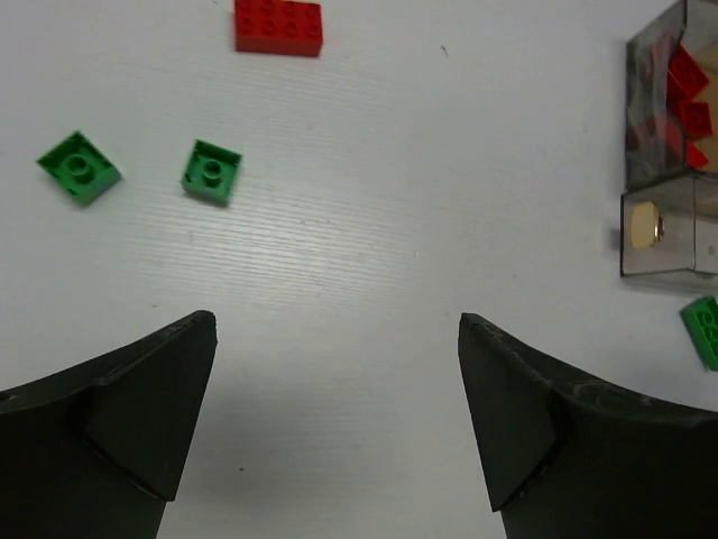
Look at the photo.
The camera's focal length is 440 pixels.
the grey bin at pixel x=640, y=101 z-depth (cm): 40.1
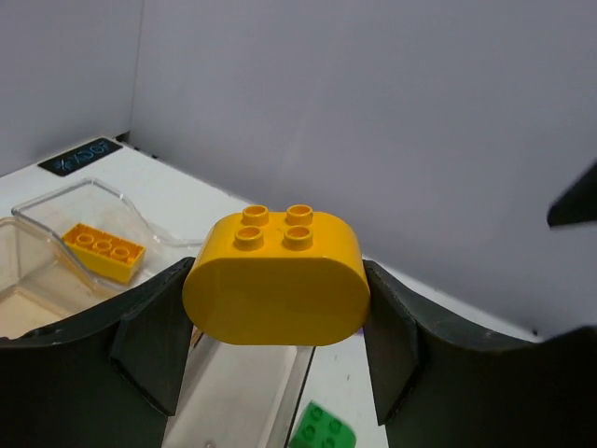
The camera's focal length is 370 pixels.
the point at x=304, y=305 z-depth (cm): 11.8
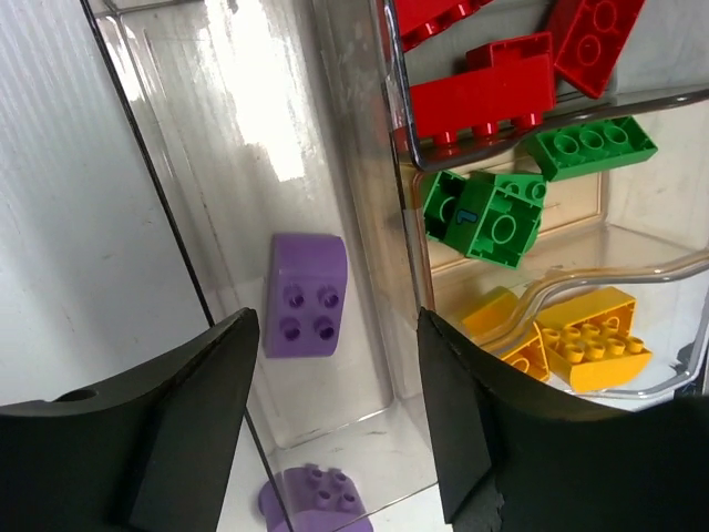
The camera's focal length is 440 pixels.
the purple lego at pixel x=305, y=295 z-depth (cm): 19.4
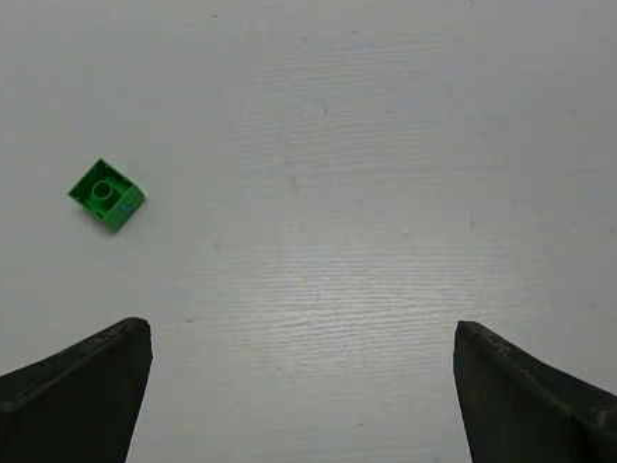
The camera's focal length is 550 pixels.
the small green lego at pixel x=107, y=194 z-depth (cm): 36.8
